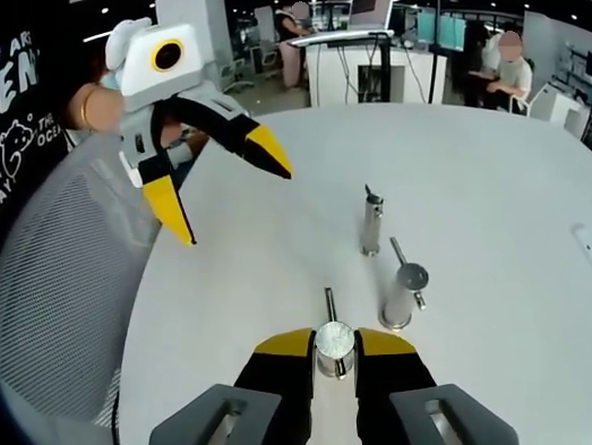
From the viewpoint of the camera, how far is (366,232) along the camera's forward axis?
0.196 meters

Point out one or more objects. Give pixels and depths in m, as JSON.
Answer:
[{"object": "end pin", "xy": [371, 223], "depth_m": 0.183}]

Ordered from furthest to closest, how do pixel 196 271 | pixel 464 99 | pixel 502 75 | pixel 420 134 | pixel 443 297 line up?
pixel 464 99
pixel 502 75
pixel 420 134
pixel 196 271
pixel 443 297

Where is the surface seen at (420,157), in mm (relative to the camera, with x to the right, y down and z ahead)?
(183, -97, 315)

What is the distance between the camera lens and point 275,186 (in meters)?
0.309

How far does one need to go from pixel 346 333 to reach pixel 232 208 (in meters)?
0.223

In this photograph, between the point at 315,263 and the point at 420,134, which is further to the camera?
the point at 420,134

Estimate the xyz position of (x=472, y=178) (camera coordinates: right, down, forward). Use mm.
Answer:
(246, -64, 268)

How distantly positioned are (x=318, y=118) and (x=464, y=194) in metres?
0.319

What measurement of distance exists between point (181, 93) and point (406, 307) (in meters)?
0.243

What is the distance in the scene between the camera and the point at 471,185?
259 millimetres

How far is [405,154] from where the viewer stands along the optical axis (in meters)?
0.324

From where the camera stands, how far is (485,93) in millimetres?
1377

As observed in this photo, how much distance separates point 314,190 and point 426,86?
2001 millimetres

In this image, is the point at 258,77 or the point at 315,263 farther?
the point at 258,77

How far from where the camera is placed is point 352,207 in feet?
0.854

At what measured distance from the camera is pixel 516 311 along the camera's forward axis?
13.6 centimetres

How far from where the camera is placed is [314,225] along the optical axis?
0.820 feet
